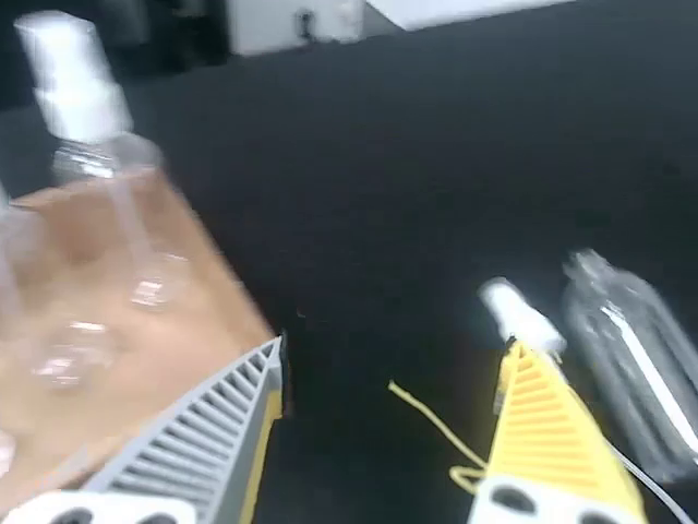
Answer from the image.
Need depth of the spot at (417,333) from the camera. (in meters) -> The distance between the camera and the spot at (417,333) comes out to 0.278m.
ok so the spot at (279,126) and the spot at (446,400), which one is further away from the camera in this shot -> As for the spot at (279,126) and the spot at (446,400), the farther away is the spot at (279,126).
Estimate how far from the lens the spot at (616,340) is. (in meters) -> The range from the camera to the spot at (616,340) is 0.270m.
Less than 0.5m between the lens and the spot at (623,450)? -> Yep.
What distance separates the spot at (299,477) from the camera? (in meters) -> Looking through the camera, the spot at (299,477) is about 0.227m away.
I'd like the distance from the camera to the spot at (621,409). (in meters) -> The spot at (621,409) lies at roughly 0.245m from the camera.
